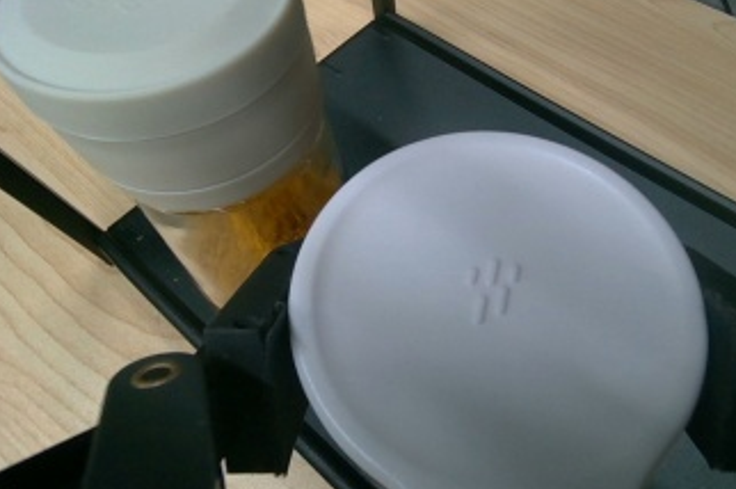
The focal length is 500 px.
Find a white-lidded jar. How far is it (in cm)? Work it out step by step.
Position in the image: (499, 325)
Edge pixels: (291, 318), (705, 318)
Apparent size = 705 - 291 = 414 px
Physical size ≈ 5.0 cm
Depth = focal length · physical size / apparent size = 500 · 5.0 / 414 = 6.0 cm
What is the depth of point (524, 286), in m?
0.062
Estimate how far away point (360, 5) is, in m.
0.324
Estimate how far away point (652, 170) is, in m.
0.237
